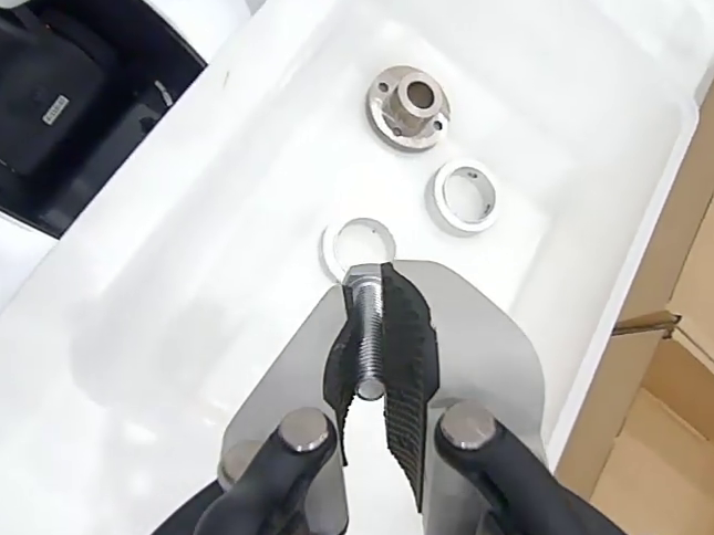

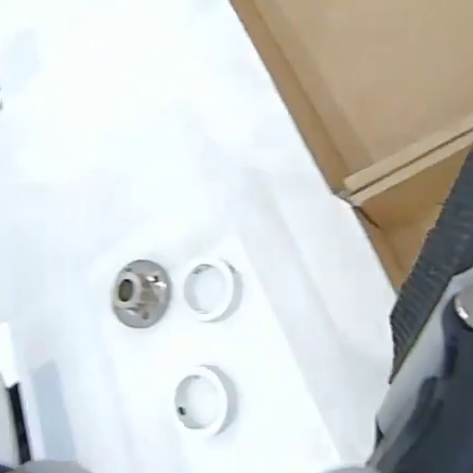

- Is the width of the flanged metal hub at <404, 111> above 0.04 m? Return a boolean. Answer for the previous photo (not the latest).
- true
